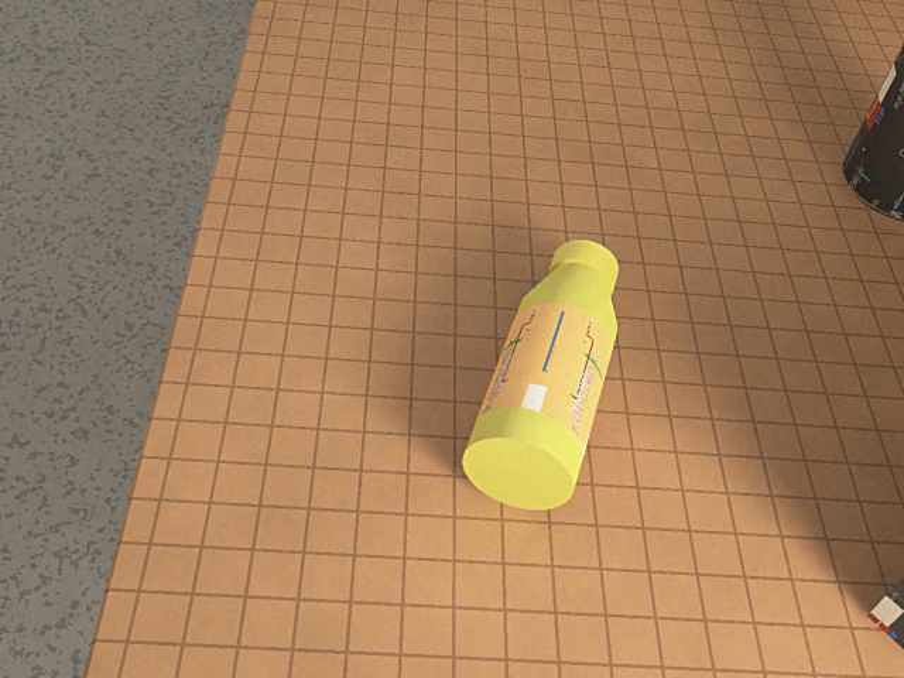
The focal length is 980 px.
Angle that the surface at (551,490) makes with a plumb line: 0°
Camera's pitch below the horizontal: 49°
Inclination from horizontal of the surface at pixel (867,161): 90°
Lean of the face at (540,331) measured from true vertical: 66°
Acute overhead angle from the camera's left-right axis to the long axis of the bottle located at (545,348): 72°
